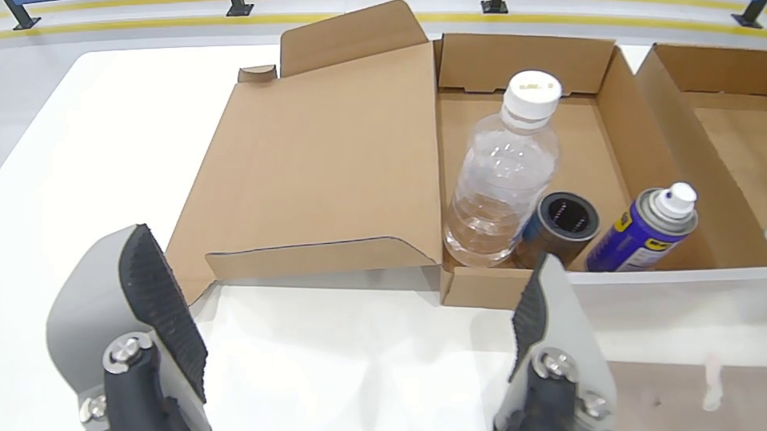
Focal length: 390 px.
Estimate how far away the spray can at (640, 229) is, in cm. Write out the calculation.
Physical size ≈ 4.6 cm
Edges: (624, 213), (666, 255)
Size in the image = √((666 - 624)² + (255 - 213)²) = 59 px
Distance from the camera = focal length · physical size / size in the image = 390 · 4.6 / 59 = 30.4 cm
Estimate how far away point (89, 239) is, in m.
0.41
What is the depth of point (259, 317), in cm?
35.0
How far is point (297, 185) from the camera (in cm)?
39.2
